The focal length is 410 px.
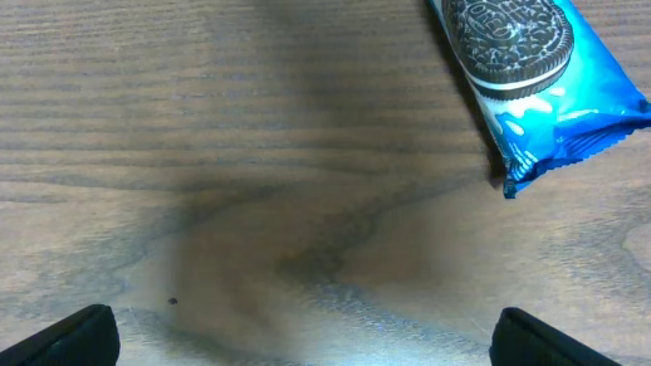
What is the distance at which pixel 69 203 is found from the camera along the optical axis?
16.2 centimetres

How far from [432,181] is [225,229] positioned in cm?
8.5

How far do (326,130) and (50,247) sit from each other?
122mm

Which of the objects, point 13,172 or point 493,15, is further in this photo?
point 13,172

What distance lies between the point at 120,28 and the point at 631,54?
0.711 ft

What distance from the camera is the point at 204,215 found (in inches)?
6.38

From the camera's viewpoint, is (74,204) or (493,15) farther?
(74,204)

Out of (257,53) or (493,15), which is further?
(257,53)

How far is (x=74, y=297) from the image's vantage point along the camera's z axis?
15.6cm

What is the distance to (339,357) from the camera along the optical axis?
6.12 inches

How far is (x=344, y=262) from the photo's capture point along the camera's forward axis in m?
0.160

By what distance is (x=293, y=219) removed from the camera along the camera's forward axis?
16.2cm

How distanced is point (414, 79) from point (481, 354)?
0.363 ft

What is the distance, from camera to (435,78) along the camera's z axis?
0.564 ft

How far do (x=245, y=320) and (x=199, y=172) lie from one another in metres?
0.061

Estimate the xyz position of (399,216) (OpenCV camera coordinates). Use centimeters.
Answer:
(2.9, 1.3, 16.3)

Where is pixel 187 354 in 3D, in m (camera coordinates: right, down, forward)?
(-0.053, 0.066, 0.154)

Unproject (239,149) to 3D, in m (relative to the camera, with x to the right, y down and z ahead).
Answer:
(-0.036, -0.014, 0.166)

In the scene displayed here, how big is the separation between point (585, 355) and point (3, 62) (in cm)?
22.6

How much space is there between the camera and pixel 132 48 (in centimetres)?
17.2

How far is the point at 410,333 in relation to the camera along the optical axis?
0.516 ft
